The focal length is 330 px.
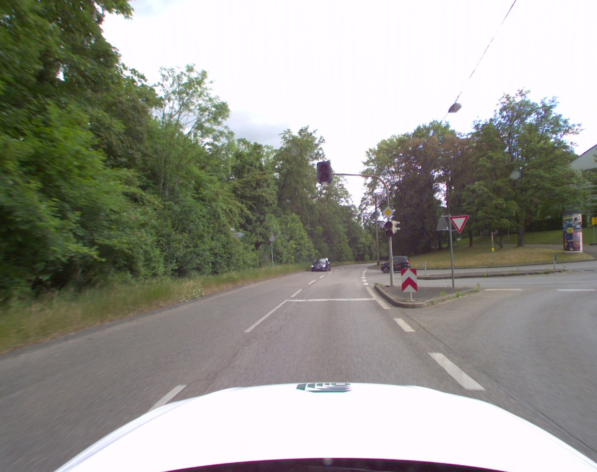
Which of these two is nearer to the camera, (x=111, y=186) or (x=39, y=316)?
(x=39, y=316)

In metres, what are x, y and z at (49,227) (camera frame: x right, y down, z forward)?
(-4.91, -0.14, 6.90)

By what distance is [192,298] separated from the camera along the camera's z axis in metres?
12.3

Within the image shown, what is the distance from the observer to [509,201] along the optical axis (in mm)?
32575

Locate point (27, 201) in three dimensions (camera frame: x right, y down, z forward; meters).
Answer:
(-5.54, -0.67, 7.22)

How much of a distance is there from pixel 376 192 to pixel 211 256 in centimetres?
4441

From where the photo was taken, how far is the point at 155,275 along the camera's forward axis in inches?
485

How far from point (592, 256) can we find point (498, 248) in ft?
35.8

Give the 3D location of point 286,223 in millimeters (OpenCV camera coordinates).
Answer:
(-1282, -1411, 39181)

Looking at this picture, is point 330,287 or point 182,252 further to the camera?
point 330,287

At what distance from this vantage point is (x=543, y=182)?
32.2 meters

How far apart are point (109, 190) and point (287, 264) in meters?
25.9

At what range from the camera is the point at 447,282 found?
723 inches

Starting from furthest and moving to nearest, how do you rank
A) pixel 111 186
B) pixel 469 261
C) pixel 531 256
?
pixel 469 261 → pixel 531 256 → pixel 111 186

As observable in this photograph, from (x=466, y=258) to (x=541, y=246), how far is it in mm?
9375

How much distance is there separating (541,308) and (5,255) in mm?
13735

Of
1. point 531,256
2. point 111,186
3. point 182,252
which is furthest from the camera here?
point 531,256

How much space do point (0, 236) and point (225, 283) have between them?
374 inches

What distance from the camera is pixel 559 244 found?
35266mm

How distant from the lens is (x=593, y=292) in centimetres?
1250

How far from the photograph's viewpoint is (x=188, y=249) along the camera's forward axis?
14386 millimetres

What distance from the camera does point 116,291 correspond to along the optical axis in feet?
32.8

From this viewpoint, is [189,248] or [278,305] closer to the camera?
[278,305]
